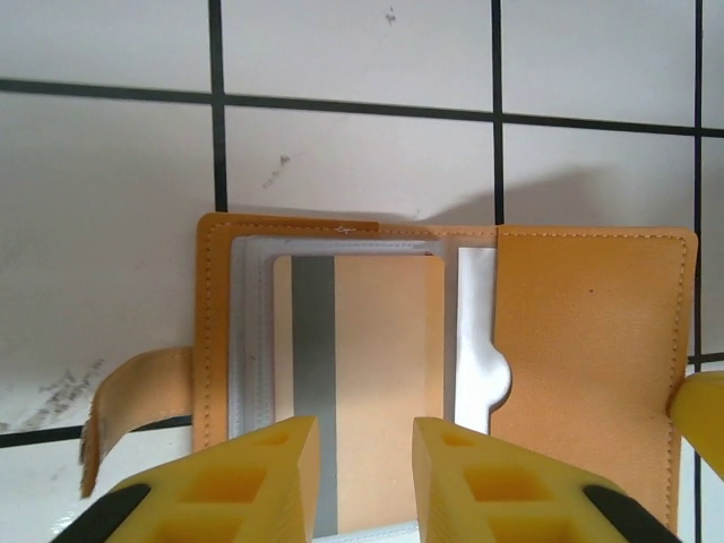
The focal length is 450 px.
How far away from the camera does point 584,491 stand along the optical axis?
0.063 metres

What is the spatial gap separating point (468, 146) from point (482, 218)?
27mm

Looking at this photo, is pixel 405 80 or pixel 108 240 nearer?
pixel 108 240

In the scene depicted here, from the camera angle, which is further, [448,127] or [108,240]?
[448,127]

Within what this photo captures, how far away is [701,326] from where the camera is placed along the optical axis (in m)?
0.197

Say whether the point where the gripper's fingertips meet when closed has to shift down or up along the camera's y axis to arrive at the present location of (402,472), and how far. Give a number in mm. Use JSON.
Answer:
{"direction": "down", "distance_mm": 30}

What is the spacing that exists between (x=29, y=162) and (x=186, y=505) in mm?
115

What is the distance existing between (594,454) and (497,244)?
79 millimetres

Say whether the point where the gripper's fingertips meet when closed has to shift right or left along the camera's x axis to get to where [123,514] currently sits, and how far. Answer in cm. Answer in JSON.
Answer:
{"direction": "left", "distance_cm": 3.2}

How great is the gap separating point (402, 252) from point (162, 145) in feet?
0.267

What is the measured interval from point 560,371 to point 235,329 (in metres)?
0.107

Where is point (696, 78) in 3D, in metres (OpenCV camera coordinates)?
(0.145, -0.085, 0.192)

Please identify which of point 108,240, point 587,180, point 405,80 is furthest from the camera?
point 587,180

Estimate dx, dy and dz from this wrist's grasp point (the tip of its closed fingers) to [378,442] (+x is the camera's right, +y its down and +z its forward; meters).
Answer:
(0.004, 0.020, 0.049)

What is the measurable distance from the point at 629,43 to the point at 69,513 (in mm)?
262

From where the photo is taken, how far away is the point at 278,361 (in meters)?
0.134

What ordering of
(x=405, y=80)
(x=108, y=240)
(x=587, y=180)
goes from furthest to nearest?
(x=587, y=180)
(x=405, y=80)
(x=108, y=240)

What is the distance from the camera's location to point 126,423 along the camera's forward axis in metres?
0.122

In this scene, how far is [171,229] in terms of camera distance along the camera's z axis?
13.6cm

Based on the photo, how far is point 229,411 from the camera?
0.134 meters

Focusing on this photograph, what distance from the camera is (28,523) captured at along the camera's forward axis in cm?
12.8

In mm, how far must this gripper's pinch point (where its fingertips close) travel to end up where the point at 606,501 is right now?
47

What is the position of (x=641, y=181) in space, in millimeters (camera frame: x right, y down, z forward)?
(118, -39, 185)

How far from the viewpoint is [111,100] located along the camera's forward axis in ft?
0.429

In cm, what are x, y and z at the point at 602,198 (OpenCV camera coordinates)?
(9.8, -3.1, 18.0)

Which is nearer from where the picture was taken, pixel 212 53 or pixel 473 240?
pixel 212 53

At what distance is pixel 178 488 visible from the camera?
64 mm
